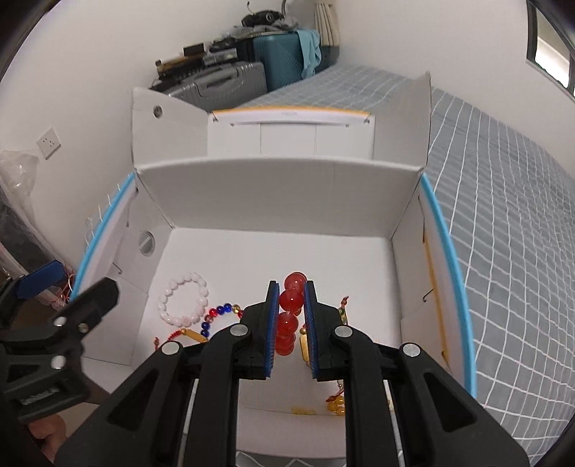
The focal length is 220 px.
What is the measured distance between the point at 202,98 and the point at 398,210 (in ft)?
2.276

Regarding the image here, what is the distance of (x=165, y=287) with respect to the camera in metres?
0.250

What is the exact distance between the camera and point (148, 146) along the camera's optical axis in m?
0.232

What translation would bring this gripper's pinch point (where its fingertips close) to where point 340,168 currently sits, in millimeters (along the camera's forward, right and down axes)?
(73, 44, -99)

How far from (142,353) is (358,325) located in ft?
0.863

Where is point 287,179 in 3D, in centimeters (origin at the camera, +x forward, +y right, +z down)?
(21.9, -0.6, -5.6)

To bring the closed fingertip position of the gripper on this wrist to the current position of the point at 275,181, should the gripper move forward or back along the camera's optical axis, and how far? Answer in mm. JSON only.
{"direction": "forward", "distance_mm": 93}

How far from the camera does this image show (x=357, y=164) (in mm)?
196

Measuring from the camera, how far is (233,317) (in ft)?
0.748

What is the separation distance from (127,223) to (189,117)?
22.8cm

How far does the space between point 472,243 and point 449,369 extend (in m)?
0.261

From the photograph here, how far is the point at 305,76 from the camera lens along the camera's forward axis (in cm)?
82.5

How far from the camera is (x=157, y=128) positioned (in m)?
0.246

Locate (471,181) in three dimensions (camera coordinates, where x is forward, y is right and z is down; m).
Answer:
(0.385, 0.417, -0.123)

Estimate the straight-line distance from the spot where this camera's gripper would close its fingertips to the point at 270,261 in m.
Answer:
0.143

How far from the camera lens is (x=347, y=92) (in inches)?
28.05

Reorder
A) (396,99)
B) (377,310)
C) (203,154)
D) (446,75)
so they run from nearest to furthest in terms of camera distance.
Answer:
(377,310), (396,99), (203,154), (446,75)

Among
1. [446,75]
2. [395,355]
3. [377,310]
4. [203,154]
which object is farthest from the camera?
[446,75]

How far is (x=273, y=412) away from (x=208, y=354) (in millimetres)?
176

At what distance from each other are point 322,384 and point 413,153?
26.4 cm

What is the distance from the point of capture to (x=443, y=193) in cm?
35.3

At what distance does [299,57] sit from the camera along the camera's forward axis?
75.0 cm

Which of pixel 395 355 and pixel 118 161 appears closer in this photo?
pixel 395 355

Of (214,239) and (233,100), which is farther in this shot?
(233,100)

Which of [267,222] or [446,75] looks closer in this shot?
[267,222]

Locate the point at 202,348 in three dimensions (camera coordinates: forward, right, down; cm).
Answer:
(6.8, -3.3, 4.2)

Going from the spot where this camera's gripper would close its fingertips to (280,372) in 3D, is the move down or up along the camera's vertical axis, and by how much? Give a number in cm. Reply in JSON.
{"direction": "down", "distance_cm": 10.4}
